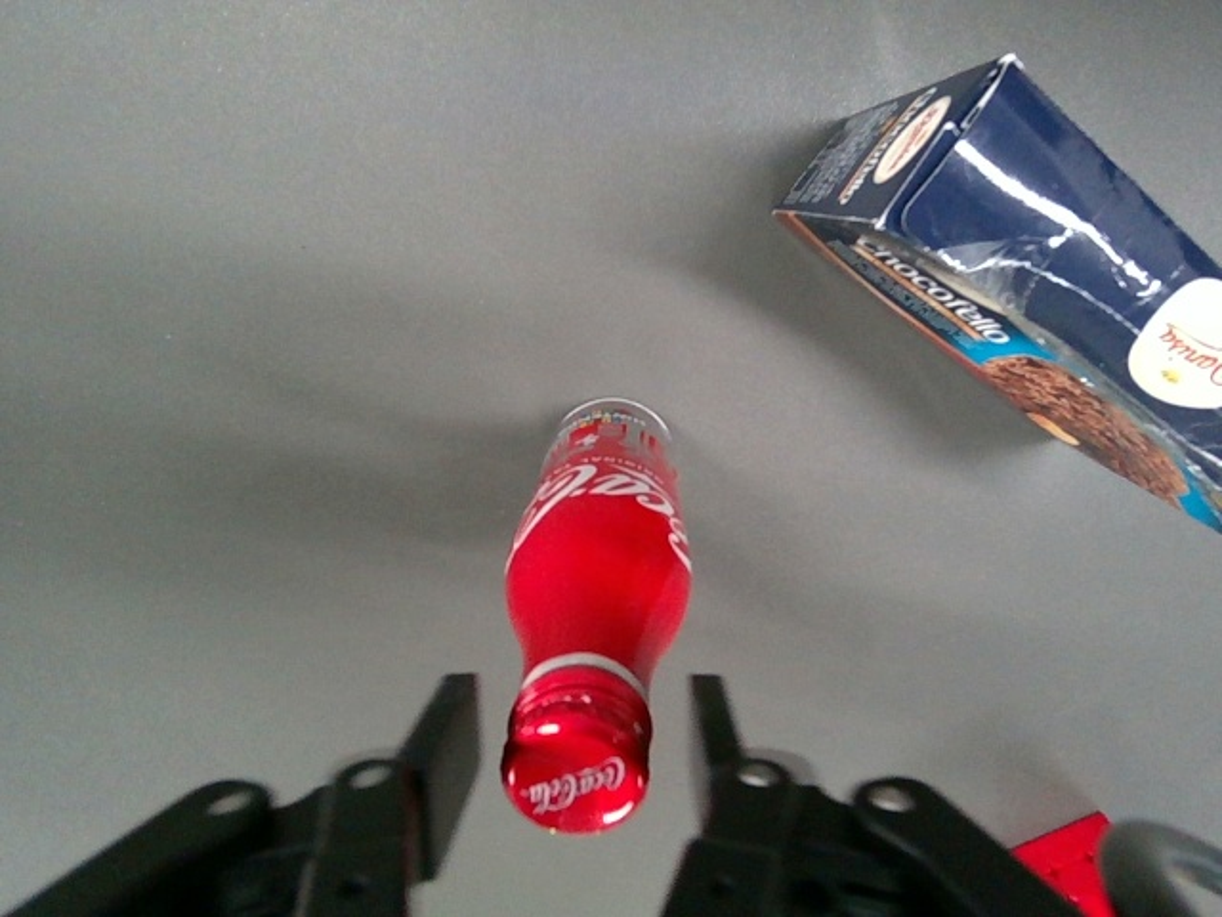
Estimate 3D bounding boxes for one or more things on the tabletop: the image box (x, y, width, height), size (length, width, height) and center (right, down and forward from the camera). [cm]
- red coca-cola bottle: [502, 399, 189, 434]; [4.3, 3.9, 18.7]; [-0.2, 2.0, 21.9] cm

